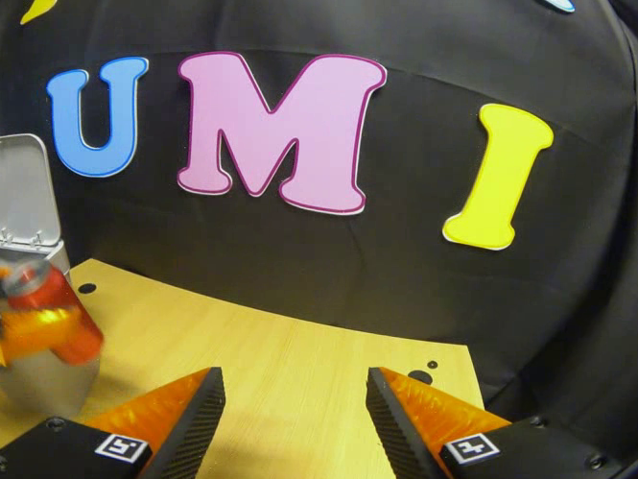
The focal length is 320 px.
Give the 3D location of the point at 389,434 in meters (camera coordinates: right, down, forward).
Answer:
(0.031, 0.087, 0.097)

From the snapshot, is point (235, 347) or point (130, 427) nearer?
point (130, 427)

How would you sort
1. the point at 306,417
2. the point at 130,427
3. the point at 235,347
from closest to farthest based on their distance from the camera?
the point at 130,427, the point at 306,417, the point at 235,347

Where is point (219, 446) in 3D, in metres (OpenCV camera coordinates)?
(-0.141, 0.359, 0.348)

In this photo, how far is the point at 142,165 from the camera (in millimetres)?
544

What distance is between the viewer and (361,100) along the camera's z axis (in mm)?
428

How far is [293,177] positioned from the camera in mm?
511

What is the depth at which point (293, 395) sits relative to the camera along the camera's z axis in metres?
0.487

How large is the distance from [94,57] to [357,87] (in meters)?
0.561

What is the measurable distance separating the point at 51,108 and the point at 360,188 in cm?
76.8

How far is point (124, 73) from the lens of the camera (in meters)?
0.431

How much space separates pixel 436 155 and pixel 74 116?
29.93 inches

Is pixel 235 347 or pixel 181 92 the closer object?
pixel 181 92

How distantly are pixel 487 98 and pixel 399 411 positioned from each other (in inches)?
19.84

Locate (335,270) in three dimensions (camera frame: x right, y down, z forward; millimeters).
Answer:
(33, 69, 603)

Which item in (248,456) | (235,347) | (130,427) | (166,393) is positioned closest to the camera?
(130,427)

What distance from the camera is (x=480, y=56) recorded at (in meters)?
0.360

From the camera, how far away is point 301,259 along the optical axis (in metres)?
0.601

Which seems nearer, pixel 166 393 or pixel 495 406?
pixel 166 393

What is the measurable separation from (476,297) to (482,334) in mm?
137

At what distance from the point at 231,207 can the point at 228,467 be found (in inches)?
20.18

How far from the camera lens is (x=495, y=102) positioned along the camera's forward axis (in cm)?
39.1

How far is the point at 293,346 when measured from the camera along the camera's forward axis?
0.625 m
